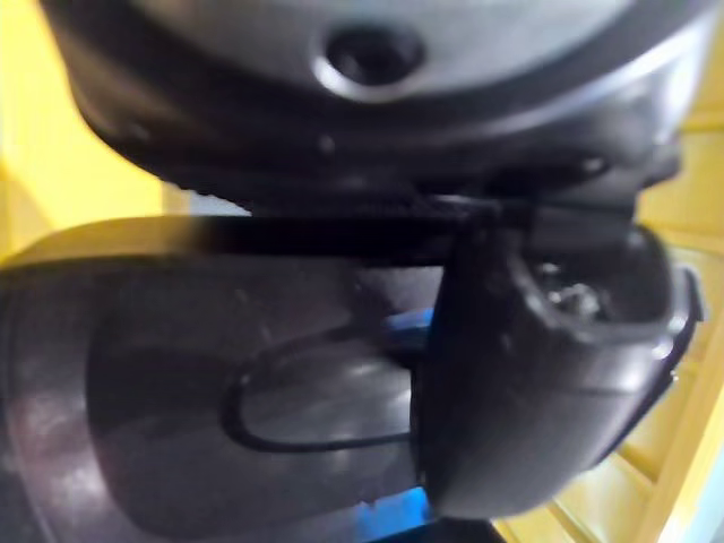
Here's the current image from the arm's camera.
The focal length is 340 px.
<question>What depth does the camera see point 464,289 at? In centimetres, please. Return JSON.</question>
<answer>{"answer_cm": 6.1}</answer>
<question>Of the two, point 444,480 and point 351,25, which one is farther back? Return JSON.</question>
<answer>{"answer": "point 444,480"}</answer>
<question>Estimate the distance from the camera to point 74,410. In centimetres, please. Return JSON.</question>
<answer>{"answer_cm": 7.1}</answer>
<question>Not the pixel distance, the real one: how far is point 77,318 from point 351,25? In centimetres, please. Return JSON.</question>
<answer>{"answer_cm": 7.3}</answer>
<question>How far into the scene is point 171,221, counting from the camera? In centimetres, please. Return JSON.</question>
<answer>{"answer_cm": 8.1}</answer>
